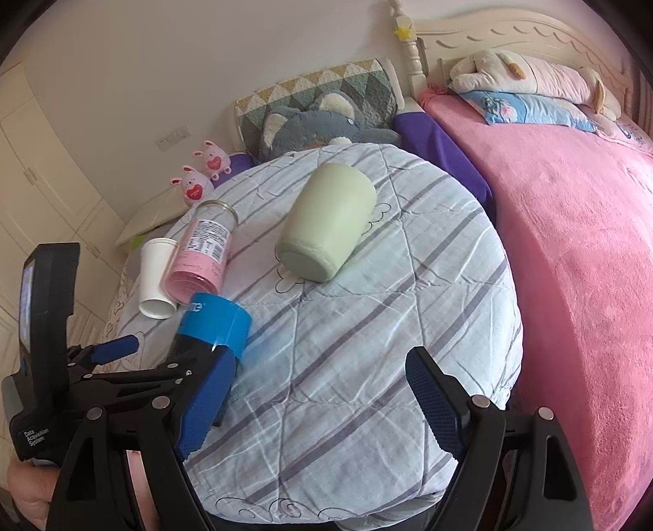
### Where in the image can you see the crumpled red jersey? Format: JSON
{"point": null}

### Please tell me the depth of the jar at <202, 254> as seen from the camera. Give it in cm. Format: JSON
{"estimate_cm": 26.2}

### Give a pixel on the blue cup, and its distance along the optical axis in cm. Format: JSON
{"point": [214, 322], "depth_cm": 19.6}

